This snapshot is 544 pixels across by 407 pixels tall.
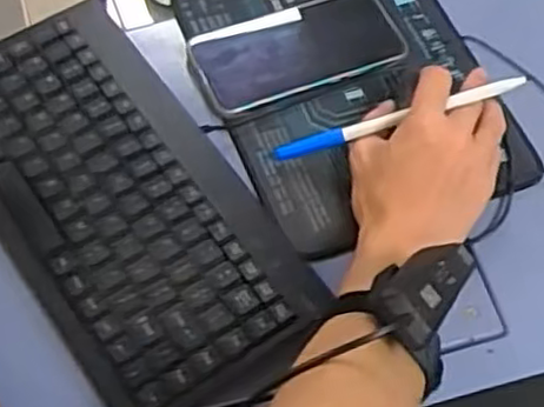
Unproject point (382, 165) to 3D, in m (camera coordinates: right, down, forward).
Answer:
(0.071, -0.025, 0.521)

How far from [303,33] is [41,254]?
10.36 inches

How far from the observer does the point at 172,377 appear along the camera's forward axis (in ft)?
1.521

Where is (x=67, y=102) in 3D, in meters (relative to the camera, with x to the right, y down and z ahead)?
(-0.139, -0.068, 0.551)

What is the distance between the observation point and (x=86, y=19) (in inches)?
22.95

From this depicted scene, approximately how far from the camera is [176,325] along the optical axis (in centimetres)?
48.0

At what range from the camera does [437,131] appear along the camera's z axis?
514 millimetres

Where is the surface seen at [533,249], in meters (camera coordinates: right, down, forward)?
(0.182, 0.032, 0.554)

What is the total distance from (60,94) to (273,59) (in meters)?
0.159

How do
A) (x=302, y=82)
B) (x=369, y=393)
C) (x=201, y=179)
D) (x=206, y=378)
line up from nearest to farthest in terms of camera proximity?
(x=369, y=393), (x=206, y=378), (x=201, y=179), (x=302, y=82)

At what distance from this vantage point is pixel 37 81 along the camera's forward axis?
1.831 feet

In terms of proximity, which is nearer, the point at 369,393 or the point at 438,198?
the point at 369,393

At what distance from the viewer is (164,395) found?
18.08 inches

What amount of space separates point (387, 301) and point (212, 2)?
1.104 ft

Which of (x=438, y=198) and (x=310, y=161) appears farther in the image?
(x=310, y=161)

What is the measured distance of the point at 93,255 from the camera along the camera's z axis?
49.9cm

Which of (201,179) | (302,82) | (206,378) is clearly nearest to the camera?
(206,378)

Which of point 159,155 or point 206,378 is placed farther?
point 159,155

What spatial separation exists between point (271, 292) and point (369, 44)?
226mm

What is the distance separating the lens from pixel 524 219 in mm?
566

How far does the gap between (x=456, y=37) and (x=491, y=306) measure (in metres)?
0.229

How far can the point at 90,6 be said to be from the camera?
0.585m
